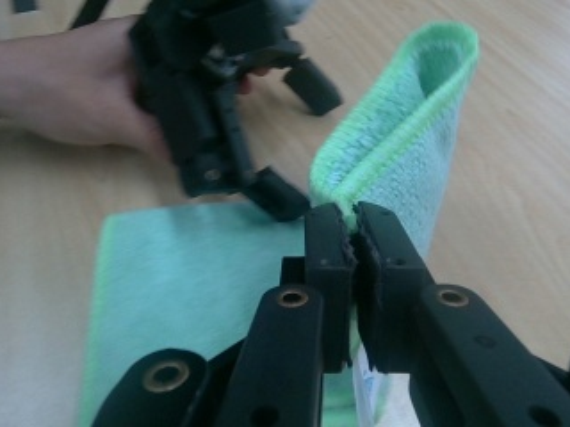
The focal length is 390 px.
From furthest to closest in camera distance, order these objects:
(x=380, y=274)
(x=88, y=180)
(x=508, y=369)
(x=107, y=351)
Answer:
(x=88, y=180)
(x=107, y=351)
(x=380, y=274)
(x=508, y=369)

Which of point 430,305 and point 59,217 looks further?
point 59,217

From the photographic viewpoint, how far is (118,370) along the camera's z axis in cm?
19.0

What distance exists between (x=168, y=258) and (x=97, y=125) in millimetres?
85

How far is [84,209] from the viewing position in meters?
0.243

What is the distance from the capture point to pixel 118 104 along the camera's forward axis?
0.219 m

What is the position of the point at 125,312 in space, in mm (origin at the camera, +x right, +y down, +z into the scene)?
(-82, 51, 206)

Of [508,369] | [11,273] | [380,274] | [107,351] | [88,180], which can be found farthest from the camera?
[88,180]

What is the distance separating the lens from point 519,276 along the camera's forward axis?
0.686 feet

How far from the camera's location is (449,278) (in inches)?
8.26

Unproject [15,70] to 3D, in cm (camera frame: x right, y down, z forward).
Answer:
(-14.6, -7.8, 22.0)

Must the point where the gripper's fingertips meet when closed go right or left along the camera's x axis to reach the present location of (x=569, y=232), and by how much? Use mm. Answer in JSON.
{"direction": "right", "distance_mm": 158}

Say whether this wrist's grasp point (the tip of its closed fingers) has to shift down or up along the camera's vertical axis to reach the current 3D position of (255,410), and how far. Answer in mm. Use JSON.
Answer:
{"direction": "down", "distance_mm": 19}

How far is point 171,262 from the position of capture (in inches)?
8.71

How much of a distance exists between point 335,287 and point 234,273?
0.477 feet

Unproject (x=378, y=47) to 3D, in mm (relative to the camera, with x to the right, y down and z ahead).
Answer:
(82, -146, 333)

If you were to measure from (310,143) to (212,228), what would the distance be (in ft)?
0.300

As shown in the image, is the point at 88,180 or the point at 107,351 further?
the point at 88,180

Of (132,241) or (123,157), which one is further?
(123,157)

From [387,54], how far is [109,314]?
28.7cm

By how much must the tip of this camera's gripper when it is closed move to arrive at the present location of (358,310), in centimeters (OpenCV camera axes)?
(0.0, 1.6, -2.2)

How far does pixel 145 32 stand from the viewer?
188 millimetres

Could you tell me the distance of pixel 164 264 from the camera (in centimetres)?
22.1

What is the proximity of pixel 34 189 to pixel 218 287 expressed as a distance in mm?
138

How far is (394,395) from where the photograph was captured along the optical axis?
0.584 feet

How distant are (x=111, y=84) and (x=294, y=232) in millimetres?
131

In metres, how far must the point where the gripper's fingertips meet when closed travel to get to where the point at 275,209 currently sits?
0.105
